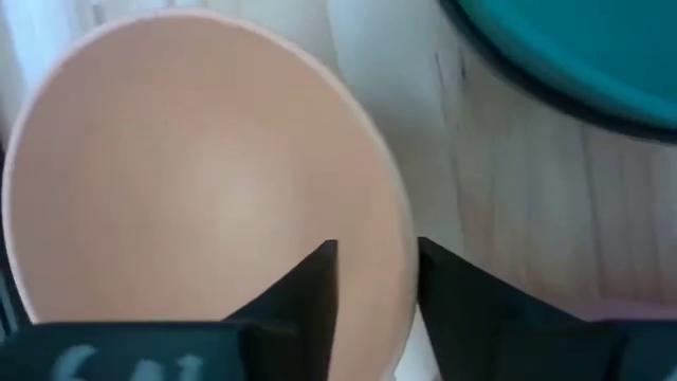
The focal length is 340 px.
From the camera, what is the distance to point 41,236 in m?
0.125

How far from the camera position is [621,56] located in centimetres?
13.4

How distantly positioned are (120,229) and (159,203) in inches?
0.72

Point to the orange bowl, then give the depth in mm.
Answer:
(206, 181), 154 mm

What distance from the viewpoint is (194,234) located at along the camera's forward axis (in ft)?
0.512

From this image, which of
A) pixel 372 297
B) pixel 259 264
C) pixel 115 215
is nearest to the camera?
pixel 372 297

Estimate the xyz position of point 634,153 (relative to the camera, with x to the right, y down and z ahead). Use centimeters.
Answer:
(12.1, -1.7, 14.0)

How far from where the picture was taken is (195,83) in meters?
0.123

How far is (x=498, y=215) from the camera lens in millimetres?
156

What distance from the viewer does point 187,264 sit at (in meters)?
0.154

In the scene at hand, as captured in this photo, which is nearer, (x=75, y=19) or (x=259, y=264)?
(x=259, y=264)

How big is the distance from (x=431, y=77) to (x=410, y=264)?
0.096m

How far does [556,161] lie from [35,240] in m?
0.208

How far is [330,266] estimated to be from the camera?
8.5cm

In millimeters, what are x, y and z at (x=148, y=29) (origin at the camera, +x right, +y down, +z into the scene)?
(-58, -49, 101)

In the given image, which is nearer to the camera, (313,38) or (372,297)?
(372,297)

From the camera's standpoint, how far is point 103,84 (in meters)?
0.115
